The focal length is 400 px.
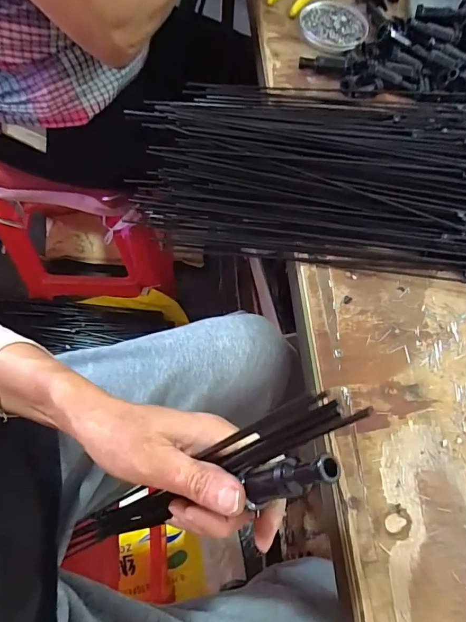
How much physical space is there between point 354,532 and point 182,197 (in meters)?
0.340

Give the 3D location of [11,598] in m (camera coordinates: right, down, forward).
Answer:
(-0.162, 0.213, 0.298)

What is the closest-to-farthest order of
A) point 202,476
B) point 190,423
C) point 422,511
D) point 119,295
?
point 202,476 < point 190,423 < point 422,511 < point 119,295

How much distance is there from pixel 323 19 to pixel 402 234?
0.362m

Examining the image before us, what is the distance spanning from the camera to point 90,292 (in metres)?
1.068

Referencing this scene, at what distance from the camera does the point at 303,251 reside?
40.8 cm

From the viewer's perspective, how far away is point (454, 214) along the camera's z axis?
39.1cm

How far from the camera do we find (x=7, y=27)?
560mm

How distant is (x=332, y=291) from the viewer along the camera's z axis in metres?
0.395

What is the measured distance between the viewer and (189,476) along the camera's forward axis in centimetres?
21.9

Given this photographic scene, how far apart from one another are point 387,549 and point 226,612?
18.5cm

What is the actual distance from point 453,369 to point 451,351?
0.019 m

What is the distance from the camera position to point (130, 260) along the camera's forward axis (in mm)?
1061

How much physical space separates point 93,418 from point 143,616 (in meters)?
0.256

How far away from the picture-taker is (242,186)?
0.410m

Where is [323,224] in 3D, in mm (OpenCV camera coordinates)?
(93, -84, 406)

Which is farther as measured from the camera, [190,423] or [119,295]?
[119,295]

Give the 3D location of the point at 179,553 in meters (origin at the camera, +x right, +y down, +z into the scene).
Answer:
(-0.116, 0.547, 0.886)

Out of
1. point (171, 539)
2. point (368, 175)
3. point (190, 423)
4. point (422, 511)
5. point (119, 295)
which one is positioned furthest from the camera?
point (119, 295)

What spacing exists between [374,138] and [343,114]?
0.061 m

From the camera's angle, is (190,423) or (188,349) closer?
(190,423)

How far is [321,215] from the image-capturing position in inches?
16.00

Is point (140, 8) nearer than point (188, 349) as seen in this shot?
No
